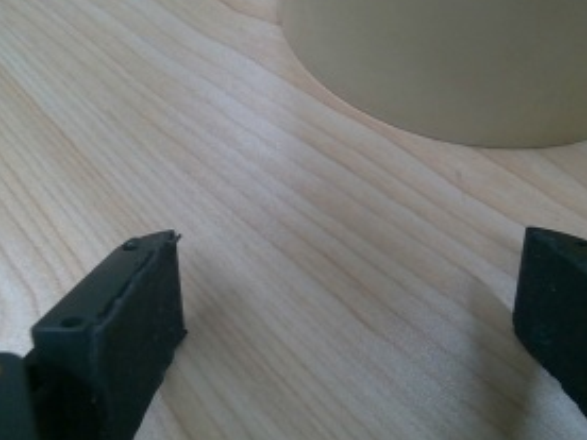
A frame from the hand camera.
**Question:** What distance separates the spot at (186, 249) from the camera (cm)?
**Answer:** Approx. 11.2 centimetres.

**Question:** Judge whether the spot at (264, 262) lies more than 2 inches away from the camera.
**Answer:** Yep.

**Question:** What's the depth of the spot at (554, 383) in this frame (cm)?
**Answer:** Approx. 9.4 centimetres.

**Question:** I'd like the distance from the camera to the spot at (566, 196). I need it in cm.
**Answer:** Approx. 11.7 centimetres.

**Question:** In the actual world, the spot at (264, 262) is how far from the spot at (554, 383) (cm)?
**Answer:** Approx. 6.8 centimetres.

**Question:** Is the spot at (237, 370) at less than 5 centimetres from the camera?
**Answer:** Nope.

